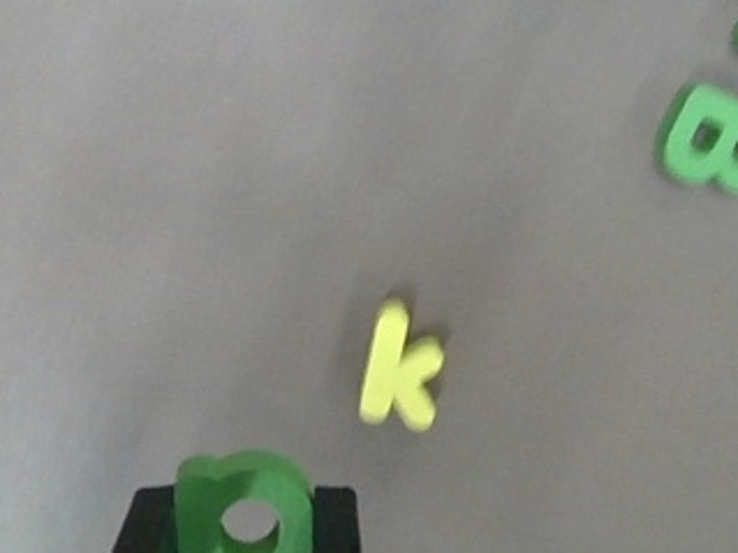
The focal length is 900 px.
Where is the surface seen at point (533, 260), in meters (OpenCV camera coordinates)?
(0.047, -0.005, 0.261)

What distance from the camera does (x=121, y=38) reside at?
0.23m

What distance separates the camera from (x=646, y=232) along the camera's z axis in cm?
26.1

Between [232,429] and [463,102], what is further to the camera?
[232,429]

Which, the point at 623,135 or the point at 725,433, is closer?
the point at 623,135

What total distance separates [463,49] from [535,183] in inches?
1.69

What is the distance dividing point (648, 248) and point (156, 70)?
14.8 centimetres

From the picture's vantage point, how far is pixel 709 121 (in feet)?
0.81

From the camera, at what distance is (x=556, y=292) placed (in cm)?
26.4

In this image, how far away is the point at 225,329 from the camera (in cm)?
26.0

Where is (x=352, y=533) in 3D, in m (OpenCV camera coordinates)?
(-0.003, 0.040, 0.144)

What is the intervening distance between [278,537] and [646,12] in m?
0.17

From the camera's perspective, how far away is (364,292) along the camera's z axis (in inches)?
10.23

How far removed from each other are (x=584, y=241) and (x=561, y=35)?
0.193 ft

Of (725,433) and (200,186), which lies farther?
(725,433)

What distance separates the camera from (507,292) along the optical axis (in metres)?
0.26

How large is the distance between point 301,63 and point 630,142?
9.4 centimetres

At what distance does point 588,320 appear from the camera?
0.27 m

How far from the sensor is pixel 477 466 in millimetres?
280

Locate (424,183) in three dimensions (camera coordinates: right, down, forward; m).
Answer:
(0.015, -0.026, 0.251)

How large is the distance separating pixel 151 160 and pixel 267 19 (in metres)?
0.05
